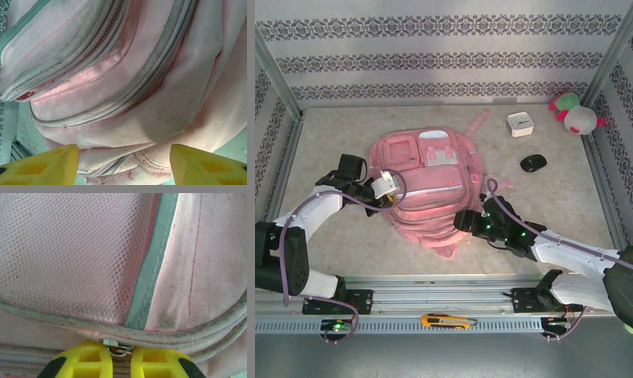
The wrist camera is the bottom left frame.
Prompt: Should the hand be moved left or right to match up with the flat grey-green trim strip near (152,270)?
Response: Right

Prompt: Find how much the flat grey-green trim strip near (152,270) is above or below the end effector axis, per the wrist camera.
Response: Up by 50 mm

